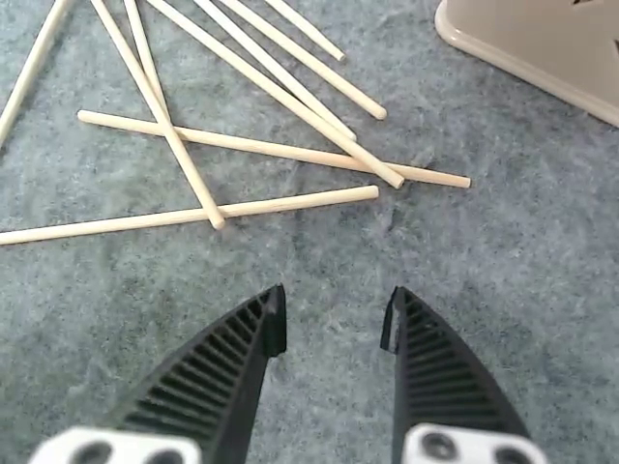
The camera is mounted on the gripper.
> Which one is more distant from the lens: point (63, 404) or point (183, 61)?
point (183, 61)
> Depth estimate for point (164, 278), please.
191 millimeters
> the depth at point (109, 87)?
226 millimeters
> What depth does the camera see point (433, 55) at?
217 millimeters
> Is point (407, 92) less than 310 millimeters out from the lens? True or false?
true
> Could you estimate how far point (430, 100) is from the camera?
209 millimeters
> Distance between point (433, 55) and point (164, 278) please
167 millimeters
